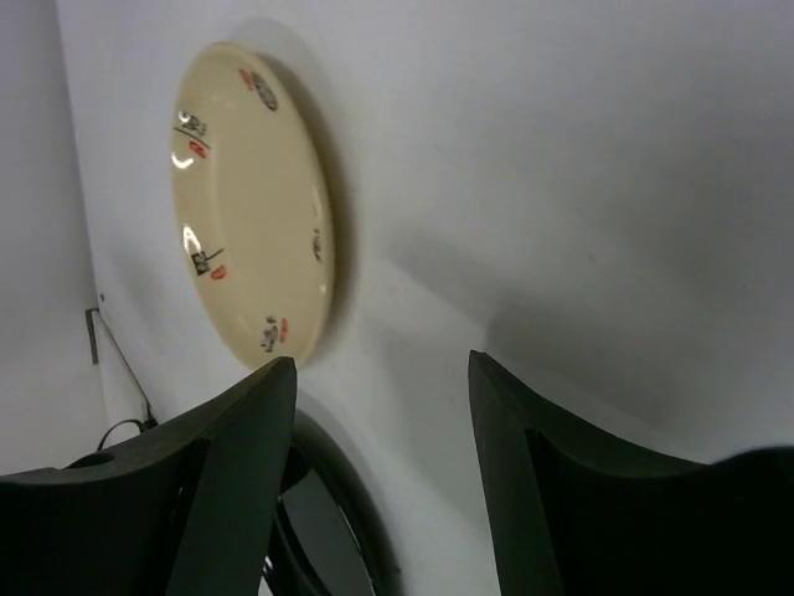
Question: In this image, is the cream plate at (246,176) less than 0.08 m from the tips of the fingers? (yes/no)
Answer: No

